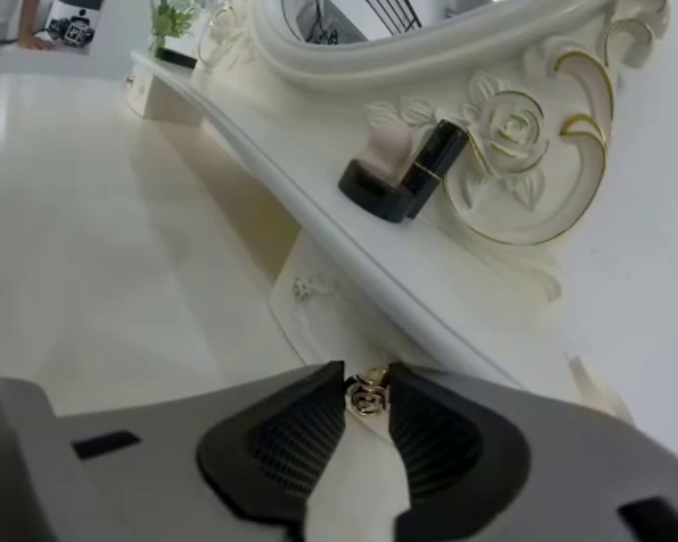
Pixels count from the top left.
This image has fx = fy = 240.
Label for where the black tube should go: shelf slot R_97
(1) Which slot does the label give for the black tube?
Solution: The label gives shelf slot R_97 for the black tube.
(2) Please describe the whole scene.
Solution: A gripper is reaching toward an ornate knob on a white dressing table with carved roses and gold trim. Two small black items rest on the shelf below the mirror. A green plant stands further back.
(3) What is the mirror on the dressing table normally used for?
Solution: Looking at your reflection.
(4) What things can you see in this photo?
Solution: A white vanity with a mirror, small drawers with ornate knobs, a black tube, a black item with a pale pink part, a green plant, and the gripper's fingers.
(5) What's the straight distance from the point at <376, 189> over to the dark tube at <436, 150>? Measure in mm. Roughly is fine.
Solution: 59 mm or so.
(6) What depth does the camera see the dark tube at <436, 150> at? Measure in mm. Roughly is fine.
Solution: Close to 143 mm.
